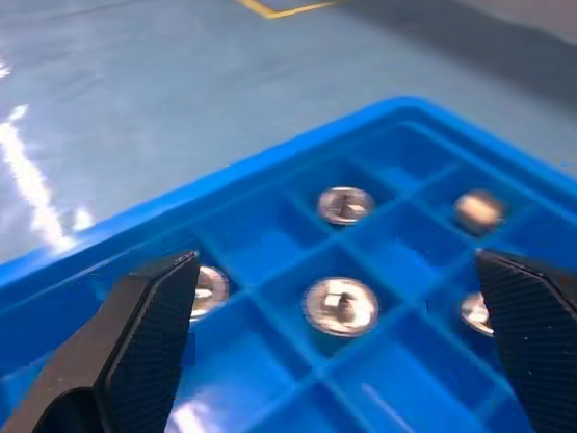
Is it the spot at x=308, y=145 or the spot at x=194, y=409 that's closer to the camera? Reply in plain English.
The spot at x=194, y=409, by the look of it.

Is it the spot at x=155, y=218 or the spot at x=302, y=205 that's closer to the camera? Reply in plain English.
The spot at x=155, y=218, by the look of it.

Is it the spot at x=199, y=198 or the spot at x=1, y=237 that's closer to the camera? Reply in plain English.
The spot at x=199, y=198, by the look of it.

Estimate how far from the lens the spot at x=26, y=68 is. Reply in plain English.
It's about 388 mm away.

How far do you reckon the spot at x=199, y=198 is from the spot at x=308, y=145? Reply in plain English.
Looks like 70 mm.

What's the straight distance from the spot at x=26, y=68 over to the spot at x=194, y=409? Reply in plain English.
My estimate is 373 mm.

